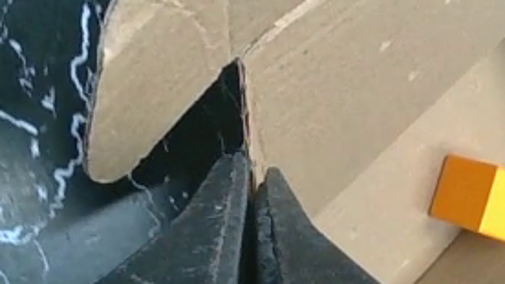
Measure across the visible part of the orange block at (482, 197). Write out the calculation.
Actual size: about 2.8 cm
Edges: (473, 229), (493, 165)
Apparent size = sqrt((493 - 473)^2 + (229 - 165)^2) = 67 px
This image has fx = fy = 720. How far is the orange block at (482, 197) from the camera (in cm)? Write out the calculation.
Distance from the camera = focal length * actual size / apparent size = 720 * 2.8 / 67 = 30.1 cm
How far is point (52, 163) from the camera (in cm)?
22.8
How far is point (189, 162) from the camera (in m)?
0.25
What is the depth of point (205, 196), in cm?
12.1
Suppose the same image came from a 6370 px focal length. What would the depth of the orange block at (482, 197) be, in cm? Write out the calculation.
Distance from the camera = focal length * actual size / apparent size = 6370 * 2.8 / 67 = 266.2 cm
